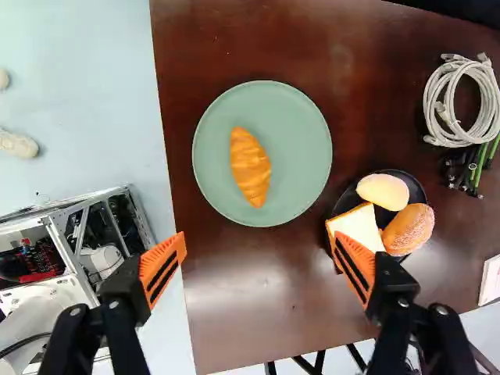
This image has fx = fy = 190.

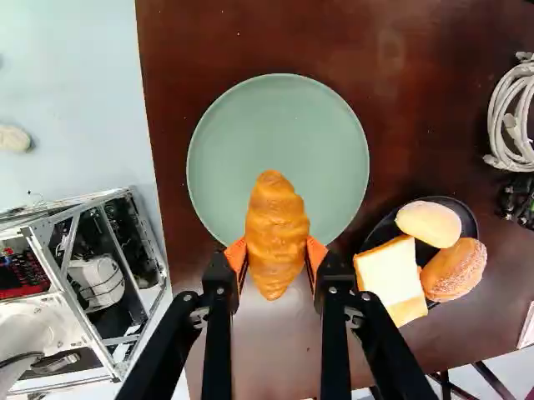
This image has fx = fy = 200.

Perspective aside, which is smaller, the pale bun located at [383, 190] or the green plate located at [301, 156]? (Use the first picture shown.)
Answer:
pale bun
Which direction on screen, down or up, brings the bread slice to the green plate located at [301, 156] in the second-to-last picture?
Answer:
up
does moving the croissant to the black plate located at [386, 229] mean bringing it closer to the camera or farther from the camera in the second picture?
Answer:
farther
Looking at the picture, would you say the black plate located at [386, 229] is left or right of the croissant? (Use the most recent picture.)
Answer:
right
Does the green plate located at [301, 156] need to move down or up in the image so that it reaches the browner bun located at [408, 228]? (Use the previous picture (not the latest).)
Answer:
down
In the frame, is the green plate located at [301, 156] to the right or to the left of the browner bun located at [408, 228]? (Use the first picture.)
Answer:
left
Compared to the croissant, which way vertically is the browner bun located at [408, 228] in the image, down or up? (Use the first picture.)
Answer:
down
